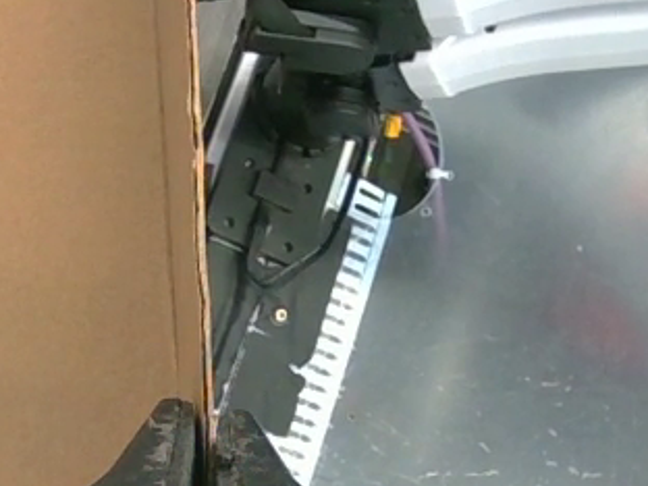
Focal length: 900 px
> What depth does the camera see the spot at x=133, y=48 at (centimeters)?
18.2
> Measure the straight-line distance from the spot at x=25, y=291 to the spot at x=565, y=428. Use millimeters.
515
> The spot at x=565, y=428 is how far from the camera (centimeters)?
62.5
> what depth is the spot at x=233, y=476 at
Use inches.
4.1
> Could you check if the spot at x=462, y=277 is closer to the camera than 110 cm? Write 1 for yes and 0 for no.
1
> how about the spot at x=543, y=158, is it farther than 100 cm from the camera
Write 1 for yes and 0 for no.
0
